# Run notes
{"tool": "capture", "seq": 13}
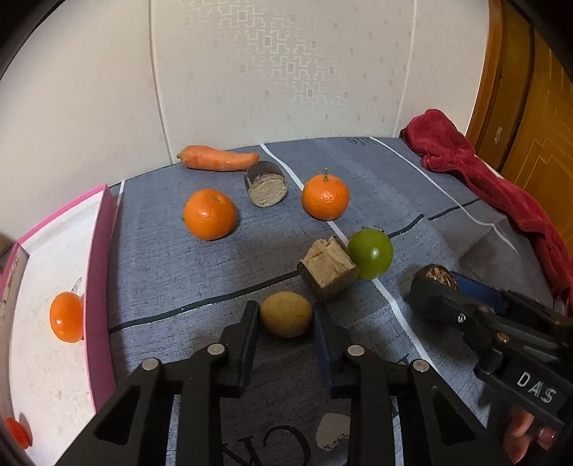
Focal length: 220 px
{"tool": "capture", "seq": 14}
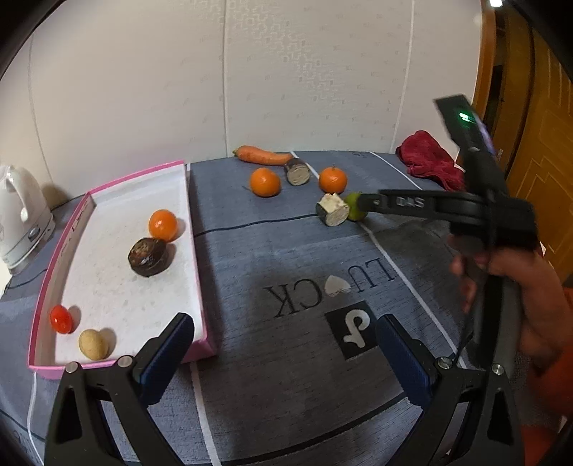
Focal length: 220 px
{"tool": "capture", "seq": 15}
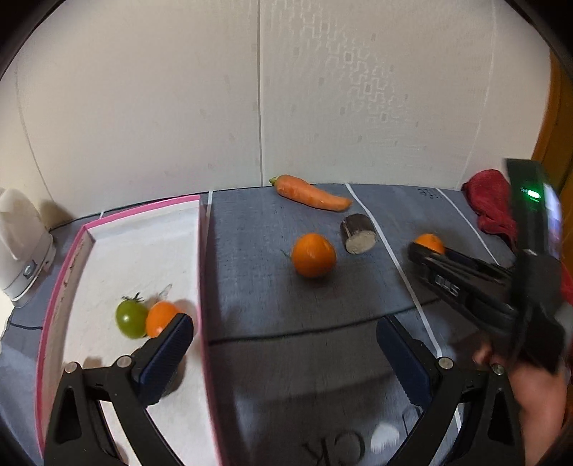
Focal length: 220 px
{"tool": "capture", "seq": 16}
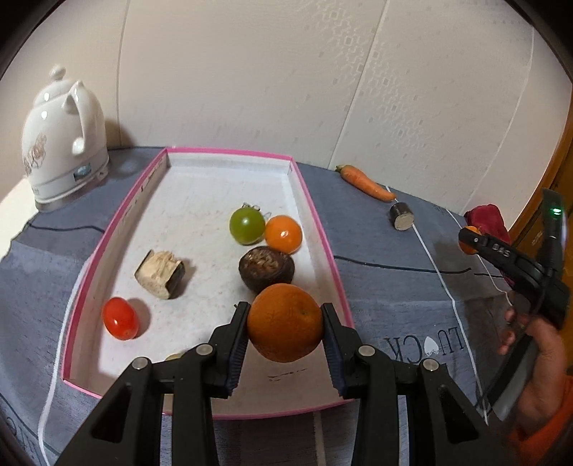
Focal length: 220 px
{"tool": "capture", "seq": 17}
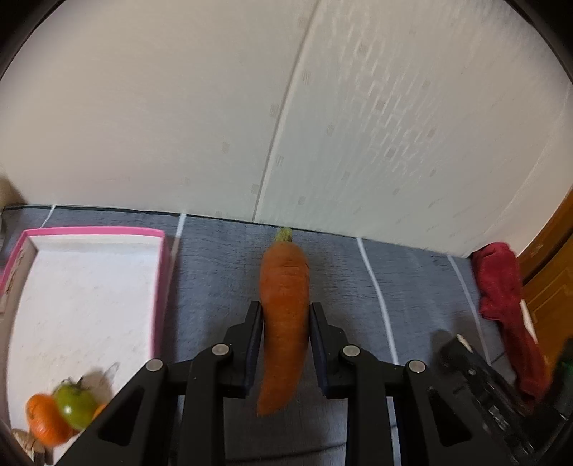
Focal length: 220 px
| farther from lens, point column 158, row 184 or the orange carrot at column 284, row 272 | point column 158, row 184 |
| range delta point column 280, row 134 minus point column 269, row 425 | 4.2 cm |
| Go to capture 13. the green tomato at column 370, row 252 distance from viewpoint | 12.8 cm |
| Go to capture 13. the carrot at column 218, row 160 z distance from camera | 22.1 cm |
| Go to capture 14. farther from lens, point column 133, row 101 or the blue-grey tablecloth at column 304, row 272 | point column 133, row 101 |
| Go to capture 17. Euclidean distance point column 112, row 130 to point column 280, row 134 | 14.8 cm |
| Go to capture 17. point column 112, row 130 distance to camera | 12.4 cm |
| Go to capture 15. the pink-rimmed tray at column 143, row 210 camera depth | 23.2 cm |
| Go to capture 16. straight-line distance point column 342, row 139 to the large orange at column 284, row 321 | 33.2 cm |
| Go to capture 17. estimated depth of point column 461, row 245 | 29.6 cm |
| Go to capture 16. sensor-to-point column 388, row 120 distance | 29.5 cm |
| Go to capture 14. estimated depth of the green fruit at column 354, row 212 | 24.3 cm |
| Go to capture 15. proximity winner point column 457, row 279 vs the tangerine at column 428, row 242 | point column 457, row 279 |
